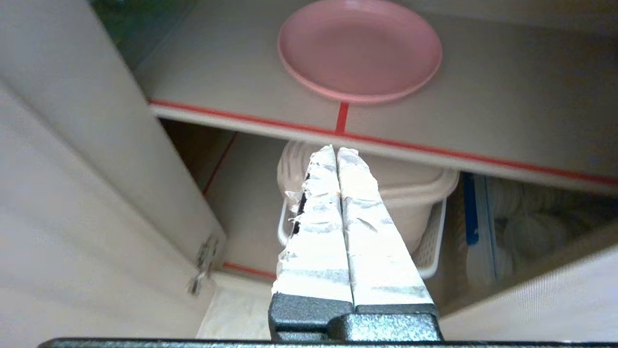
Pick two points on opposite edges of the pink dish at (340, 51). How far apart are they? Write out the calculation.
True size ≈ 19.6 cm
Edge pixels: (278, 51), (441, 51)
Size in the image = 441 - 278 = 163 px
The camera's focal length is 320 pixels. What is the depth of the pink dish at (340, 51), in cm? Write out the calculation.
Distance from the camera = focal length × true size / size in the image = 320 × 19.6 / 163 = 38.5 cm
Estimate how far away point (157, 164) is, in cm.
39.2
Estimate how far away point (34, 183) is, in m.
0.239
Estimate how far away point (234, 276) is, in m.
0.633
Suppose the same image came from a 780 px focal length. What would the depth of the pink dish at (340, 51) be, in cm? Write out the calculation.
Distance from the camera = focal length × true size / size in the image = 780 × 19.6 / 163 = 93.8 cm
